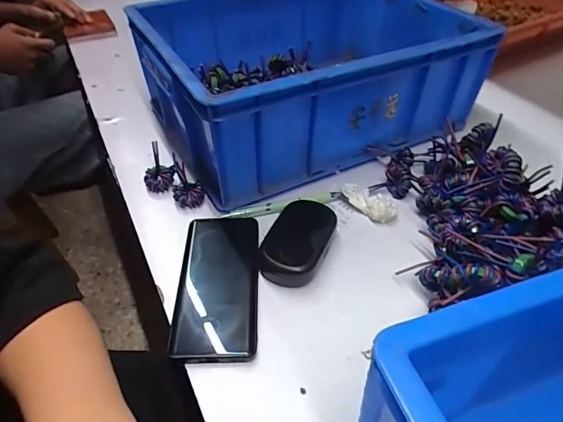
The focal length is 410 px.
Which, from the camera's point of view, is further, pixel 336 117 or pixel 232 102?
pixel 336 117

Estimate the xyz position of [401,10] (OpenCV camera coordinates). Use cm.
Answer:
(23.2, -38.9, 79.5)

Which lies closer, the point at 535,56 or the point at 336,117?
the point at 336,117

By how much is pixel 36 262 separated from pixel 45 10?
0.692 meters

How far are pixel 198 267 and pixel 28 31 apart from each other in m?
0.638

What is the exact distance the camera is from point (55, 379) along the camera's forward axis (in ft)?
0.829

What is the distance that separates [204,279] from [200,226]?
67 millimetres

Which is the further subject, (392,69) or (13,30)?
(13,30)

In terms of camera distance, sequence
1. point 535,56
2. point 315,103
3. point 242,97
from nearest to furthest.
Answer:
1. point 242,97
2. point 315,103
3. point 535,56

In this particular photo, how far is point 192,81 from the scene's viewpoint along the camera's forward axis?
0.397m

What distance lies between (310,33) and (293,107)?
34.6 cm

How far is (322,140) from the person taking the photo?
1.597 feet

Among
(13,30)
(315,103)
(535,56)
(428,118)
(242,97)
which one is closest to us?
(242,97)

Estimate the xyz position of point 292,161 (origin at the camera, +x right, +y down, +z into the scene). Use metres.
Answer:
(0.013, -0.058, 0.481)

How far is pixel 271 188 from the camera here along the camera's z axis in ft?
1.618

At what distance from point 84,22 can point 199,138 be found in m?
0.558

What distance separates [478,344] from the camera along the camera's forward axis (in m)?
0.225

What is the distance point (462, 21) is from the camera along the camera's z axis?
1.927 feet

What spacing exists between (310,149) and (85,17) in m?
0.602

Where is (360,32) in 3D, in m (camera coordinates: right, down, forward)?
(0.161, -0.363, 0.833)

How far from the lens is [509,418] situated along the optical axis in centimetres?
29.7

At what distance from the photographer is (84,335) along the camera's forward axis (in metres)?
0.292

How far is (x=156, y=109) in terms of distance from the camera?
0.593 meters
